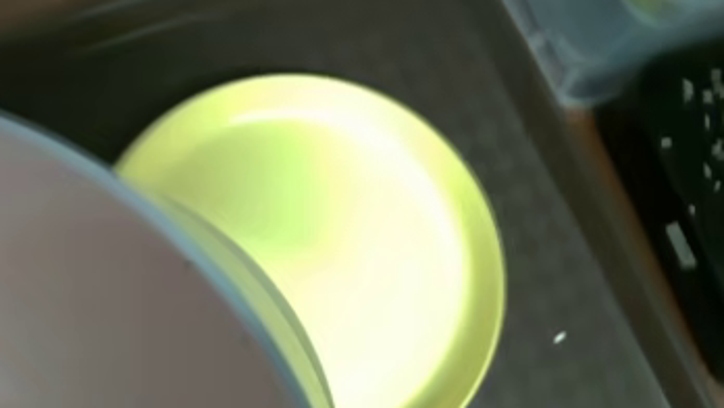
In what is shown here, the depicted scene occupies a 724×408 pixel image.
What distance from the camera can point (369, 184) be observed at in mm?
330

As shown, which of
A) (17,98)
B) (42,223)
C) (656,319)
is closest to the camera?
(42,223)

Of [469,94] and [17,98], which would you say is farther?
[469,94]

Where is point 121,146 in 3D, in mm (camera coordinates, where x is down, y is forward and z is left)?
(-27, 313, 113)

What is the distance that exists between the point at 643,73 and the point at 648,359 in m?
0.146

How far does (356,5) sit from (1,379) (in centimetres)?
27.6

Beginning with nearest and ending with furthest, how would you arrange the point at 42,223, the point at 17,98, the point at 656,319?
the point at 42,223 < the point at 17,98 < the point at 656,319

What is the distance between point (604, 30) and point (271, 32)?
17.3 cm

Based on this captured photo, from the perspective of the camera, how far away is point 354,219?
0.325 metres

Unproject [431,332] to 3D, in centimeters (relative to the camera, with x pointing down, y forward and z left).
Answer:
(6.1, 32.0, -3.3)

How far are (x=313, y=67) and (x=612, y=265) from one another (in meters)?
0.183

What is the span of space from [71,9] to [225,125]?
0.094 meters

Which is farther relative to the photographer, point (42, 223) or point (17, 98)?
point (17, 98)

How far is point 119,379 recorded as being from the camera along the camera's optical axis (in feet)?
0.439

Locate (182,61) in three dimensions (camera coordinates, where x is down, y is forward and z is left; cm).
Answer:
(-6.9, 33.0, 8.8)

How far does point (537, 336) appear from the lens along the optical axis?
33.4 centimetres

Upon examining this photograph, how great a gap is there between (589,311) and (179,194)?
21.0 cm

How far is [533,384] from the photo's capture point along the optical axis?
326 millimetres

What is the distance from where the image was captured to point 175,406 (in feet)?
0.437

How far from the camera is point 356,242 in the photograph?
0.322 m

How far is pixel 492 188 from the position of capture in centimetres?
35.0

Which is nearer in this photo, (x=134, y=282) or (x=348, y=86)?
(x=134, y=282)

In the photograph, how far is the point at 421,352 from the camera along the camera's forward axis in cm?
31.6
